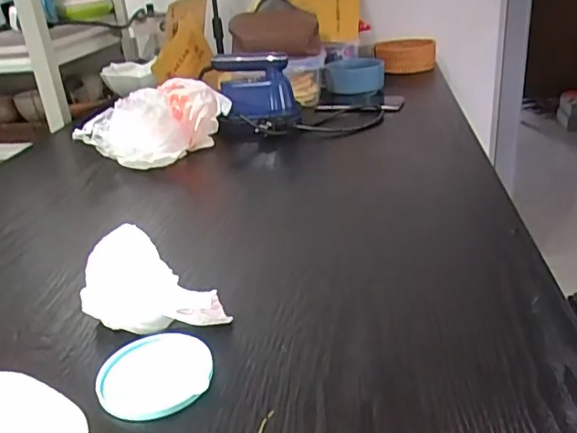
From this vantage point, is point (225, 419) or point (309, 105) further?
point (309, 105)

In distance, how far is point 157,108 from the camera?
718 millimetres

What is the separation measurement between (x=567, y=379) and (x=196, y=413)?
0.249 m

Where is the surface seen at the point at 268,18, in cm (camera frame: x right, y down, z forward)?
(-3.8, -38.6, 106.2)

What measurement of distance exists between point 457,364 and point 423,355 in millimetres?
25

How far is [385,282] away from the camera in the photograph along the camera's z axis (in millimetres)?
484

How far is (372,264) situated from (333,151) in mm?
326

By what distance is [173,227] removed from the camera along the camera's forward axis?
63.7cm

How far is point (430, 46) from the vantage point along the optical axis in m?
1.235

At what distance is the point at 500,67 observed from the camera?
1572 millimetres

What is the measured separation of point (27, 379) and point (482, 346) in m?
0.319

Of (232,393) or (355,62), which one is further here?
(355,62)

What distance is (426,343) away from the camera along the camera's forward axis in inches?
16.01

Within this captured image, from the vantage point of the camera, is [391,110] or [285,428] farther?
[391,110]

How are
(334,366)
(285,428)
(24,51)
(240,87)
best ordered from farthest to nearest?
(24,51)
(240,87)
(334,366)
(285,428)

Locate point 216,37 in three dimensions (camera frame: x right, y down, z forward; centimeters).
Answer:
(-16.9, -42.1, 128.2)

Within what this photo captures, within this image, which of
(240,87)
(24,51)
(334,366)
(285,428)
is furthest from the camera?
(24,51)

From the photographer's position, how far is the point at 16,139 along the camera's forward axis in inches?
49.64

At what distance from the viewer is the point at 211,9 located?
1.191m

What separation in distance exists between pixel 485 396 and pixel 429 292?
11.9 cm

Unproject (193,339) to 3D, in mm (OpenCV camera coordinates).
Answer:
(-75, 96, 427)

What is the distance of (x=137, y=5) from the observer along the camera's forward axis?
54.44 inches

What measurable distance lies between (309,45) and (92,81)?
577mm
